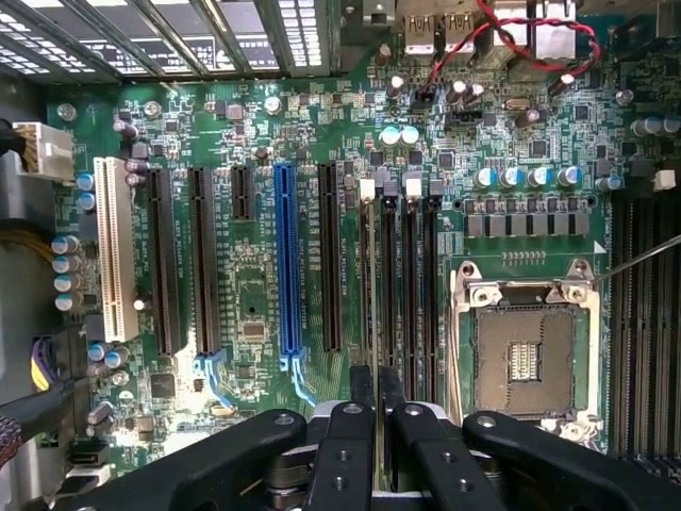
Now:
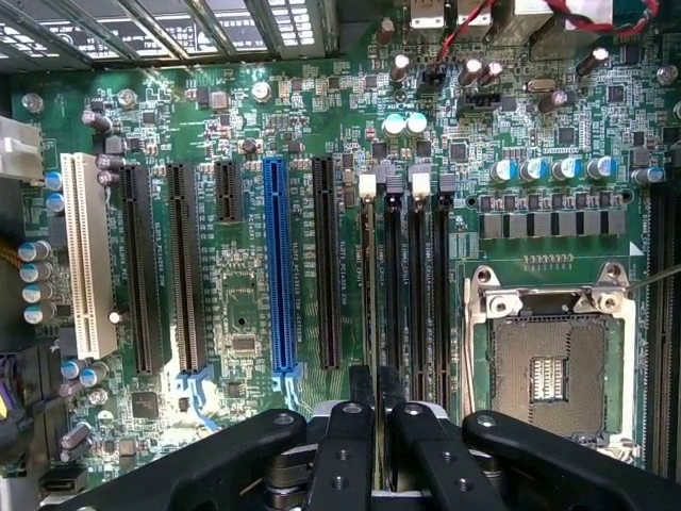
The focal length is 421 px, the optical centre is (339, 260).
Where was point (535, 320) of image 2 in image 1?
[513, 309]
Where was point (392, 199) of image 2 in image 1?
[387, 201]
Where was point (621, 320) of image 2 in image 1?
[587, 310]
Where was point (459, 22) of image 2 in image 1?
[447, 50]
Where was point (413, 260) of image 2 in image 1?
[406, 255]
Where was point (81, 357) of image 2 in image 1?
[108, 340]
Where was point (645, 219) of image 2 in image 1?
[607, 221]
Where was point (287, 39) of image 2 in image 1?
[298, 61]
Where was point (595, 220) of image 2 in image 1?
[564, 222]
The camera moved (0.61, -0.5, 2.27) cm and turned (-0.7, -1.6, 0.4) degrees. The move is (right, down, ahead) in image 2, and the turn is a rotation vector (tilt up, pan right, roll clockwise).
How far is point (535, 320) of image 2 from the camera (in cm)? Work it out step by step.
In image 1: (513, 309)
Lens distortion: small
Without the rotation = (513, 309) rotated by (0.7, 1.6, -0.4) degrees = (527, 303)
Shift in y = 303 − 320 = -17 px
Pixels from centre = 303 − 260 = 43 px
Depth = (focal length × move down − pixels from centre × move ahead) / shift = (421 × (-0.5) − 43 × 2.27) / (-17) = (-210.5 − 97.61) / (-17) = -308.11 / (-17) = 18.1 cm
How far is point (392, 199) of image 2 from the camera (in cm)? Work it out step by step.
In image 1: (387, 201)
Lens distortion: small
Without the rotation = (387, 201) rotated by (0.7, 1.6, -0.4) degrees = (399, 195)
Shift in x = 399 − 392 = 7 px, too small to triangulate
Depth by eye ≈ 16.7 cm
